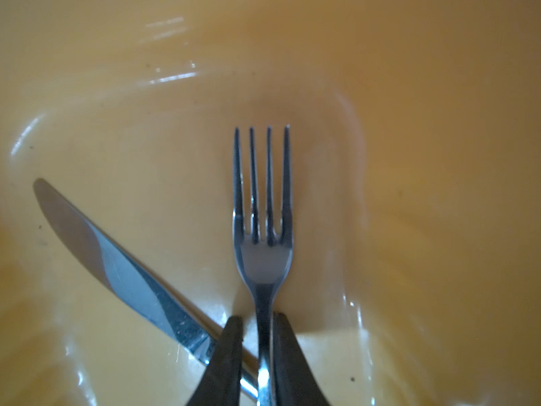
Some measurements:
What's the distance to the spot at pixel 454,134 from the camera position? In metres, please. 0.080 metres
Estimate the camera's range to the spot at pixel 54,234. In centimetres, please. 8.6 centimetres
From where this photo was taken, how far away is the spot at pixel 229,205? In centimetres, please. 8.2 centimetres
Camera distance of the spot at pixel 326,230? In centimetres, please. 8.5 centimetres
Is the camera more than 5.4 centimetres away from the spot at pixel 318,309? Yes
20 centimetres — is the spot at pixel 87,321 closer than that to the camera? Yes
